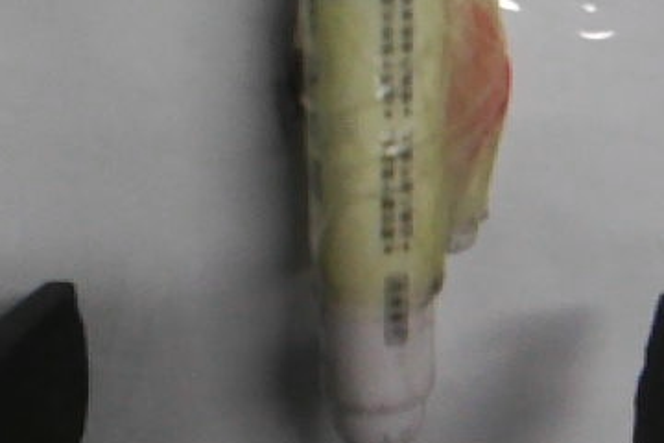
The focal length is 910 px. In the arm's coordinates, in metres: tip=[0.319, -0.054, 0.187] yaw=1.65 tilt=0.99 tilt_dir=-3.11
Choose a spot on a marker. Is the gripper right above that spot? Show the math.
Marker: at (399, 15)
Spot straight below the gripper: (367, 353)
Offset right in the image ≈ -0.001 m
Offset up in the image ≈ 0.024 m
Image right, in the arm's axes = (cos(yaw), sin(yaw)) = (cos(1.65), sin(1.65)) = (-0.079, 0.997)
Image up, in the arm's axes = (-sin(yaw), cos(yaw)) = (-0.997, -0.079)
Move = offset right × image right + offset up × image up = -0.001 × (-0.079, 0.997) + 0.024 × (-0.997, -0.079) = (-0.024, -0.003) m
Target = tip + move = (0.319, -0.054) + (-0.024, -0.003) = (0.295, -0.057) m
Length of the move = √((-0.024)² + (-0.003)²) = 0.024 m
Lined up (within 0.02 m)? 0.024 ≥ 0.02, so no
